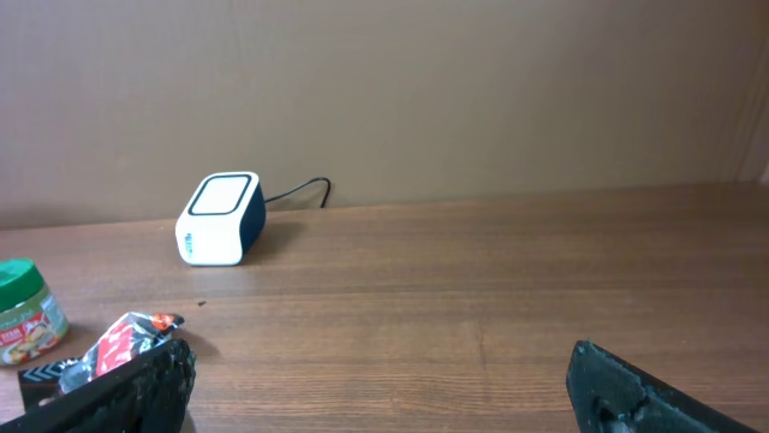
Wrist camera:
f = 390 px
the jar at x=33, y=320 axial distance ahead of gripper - 8.7 in
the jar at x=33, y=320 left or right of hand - left
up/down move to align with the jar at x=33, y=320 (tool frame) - down: 6.9 in
